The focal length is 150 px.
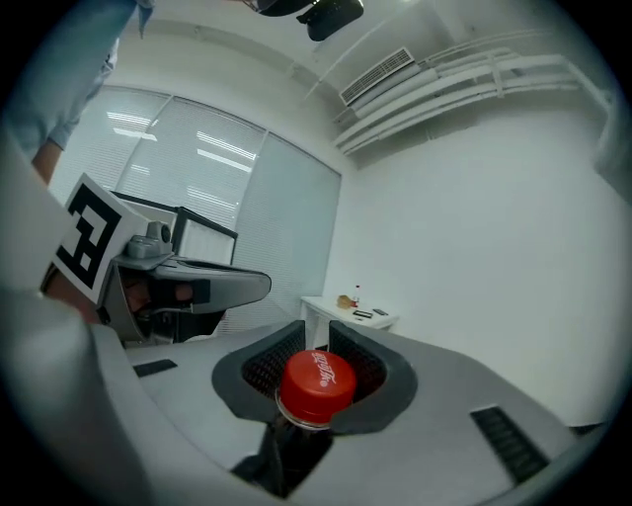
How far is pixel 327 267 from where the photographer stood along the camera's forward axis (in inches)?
69.88

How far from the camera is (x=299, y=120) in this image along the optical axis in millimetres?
1486

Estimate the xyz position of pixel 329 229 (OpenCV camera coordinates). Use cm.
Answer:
(14.3, -21.5, 177.8)

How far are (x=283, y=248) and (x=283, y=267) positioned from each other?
0.610 feet

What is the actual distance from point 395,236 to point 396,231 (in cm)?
5.3

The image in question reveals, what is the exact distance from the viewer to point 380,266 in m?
1.49

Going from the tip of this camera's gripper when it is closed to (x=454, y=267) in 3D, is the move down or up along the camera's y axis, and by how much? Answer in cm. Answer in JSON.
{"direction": "down", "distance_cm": 10.3}

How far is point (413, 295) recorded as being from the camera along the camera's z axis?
1156mm

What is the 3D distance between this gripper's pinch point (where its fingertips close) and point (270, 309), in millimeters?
1441

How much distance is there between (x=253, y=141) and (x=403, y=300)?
2077 millimetres

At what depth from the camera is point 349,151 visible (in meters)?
1.87

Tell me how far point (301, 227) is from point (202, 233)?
1.04m

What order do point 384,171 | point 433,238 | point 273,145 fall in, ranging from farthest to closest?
point 384,171, point 273,145, point 433,238

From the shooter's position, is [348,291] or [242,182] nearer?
[242,182]

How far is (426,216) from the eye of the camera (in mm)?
1194

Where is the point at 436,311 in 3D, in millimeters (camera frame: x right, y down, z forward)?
(966, 520, 962)

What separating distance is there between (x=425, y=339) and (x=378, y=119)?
2217mm

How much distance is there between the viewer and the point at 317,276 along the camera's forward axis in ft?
5.53

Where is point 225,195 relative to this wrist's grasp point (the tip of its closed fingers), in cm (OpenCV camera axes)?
(-77.0, -49.7, 100.2)

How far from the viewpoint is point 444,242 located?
1.03 metres

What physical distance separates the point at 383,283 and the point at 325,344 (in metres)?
1.10

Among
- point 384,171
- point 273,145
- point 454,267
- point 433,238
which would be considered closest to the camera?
point 454,267

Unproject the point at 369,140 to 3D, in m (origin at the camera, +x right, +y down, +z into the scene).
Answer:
(0.659, -1.347, 1.590)

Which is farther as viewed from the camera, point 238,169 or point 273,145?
point 273,145

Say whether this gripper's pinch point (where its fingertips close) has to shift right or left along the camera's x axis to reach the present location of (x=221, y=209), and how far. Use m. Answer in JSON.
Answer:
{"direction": "left", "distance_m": 0.789}

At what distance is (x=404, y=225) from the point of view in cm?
136.1

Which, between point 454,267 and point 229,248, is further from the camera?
point 454,267
